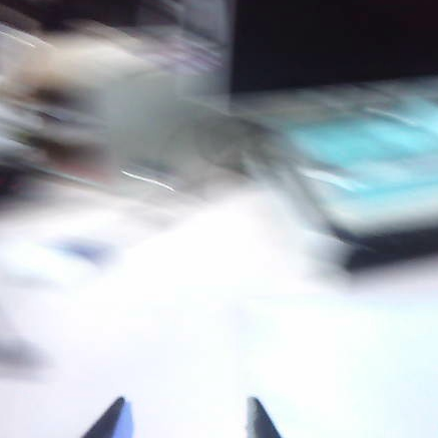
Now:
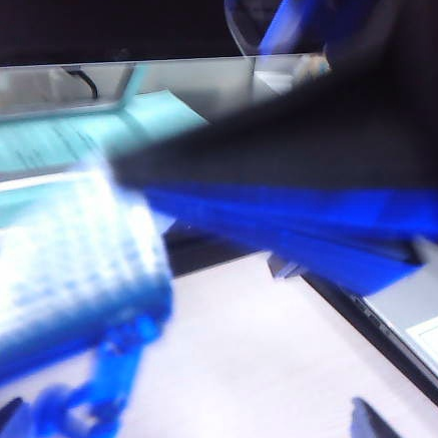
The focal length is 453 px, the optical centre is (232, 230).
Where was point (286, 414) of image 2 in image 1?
out of view
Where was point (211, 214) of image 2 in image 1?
moved
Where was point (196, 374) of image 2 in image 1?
out of view
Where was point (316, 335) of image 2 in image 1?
out of view
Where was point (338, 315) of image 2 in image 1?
out of view
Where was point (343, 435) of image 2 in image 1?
out of view
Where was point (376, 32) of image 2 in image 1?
out of view
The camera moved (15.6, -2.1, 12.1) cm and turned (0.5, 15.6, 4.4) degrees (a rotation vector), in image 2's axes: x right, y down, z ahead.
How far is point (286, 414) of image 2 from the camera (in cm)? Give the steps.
In image 1: out of view, so can't triangulate
Depth by eye ≈ 34.6 cm
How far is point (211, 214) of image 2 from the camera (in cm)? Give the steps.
In image 1: it moved, so can't triangulate
Depth by eye ≈ 9.9 cm
